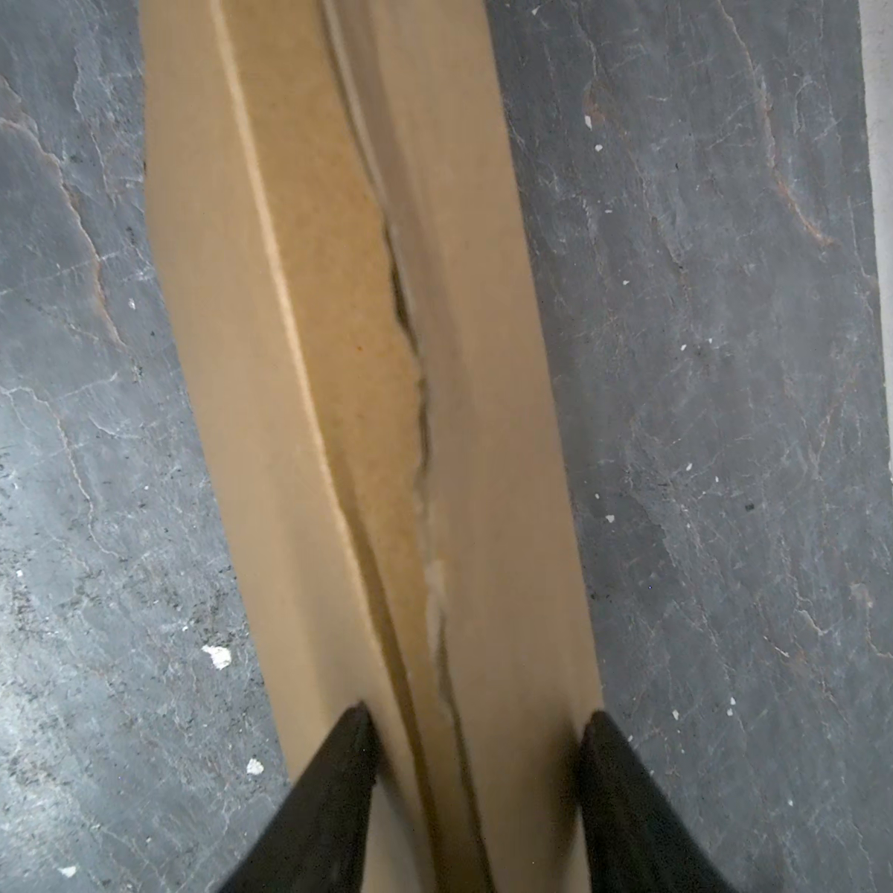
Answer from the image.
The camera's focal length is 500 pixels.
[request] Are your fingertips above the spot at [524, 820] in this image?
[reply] yes
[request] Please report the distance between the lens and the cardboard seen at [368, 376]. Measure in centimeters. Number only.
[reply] 7.1
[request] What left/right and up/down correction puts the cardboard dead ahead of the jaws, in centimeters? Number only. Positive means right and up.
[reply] -1.4, 6.4
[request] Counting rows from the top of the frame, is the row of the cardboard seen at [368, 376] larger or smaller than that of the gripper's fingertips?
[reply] smaller
